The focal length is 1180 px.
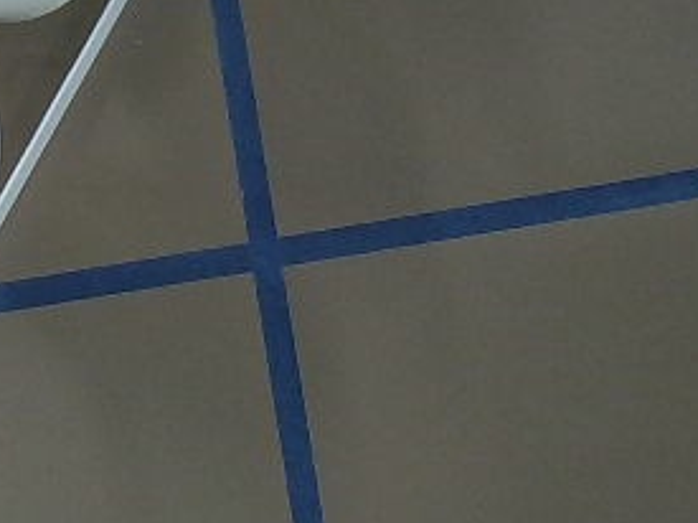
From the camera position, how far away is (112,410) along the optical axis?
0.398 m

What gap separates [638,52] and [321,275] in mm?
132

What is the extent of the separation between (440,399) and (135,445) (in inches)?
4.06

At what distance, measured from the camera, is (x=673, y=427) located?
0.402 meters

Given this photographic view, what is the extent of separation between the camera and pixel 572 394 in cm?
40.1

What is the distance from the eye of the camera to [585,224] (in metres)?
0.403

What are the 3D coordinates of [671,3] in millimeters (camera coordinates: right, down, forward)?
(110, -88, 406)

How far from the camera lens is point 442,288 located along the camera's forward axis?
15.81 inches

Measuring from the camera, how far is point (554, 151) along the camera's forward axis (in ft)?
1.325

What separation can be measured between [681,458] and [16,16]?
0.255m

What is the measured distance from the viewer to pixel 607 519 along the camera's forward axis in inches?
15.76

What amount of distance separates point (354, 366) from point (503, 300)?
0.180 feet

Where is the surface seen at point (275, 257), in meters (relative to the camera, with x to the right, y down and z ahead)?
(-0.025, -0.001, 0.401)

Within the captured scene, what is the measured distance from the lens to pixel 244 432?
0.399 meters

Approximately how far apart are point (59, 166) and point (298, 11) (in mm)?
98

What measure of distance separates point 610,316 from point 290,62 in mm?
138

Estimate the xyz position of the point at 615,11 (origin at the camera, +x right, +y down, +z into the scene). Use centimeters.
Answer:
(9.1, -8.6, 40.6)

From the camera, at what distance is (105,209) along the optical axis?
400 millimetres
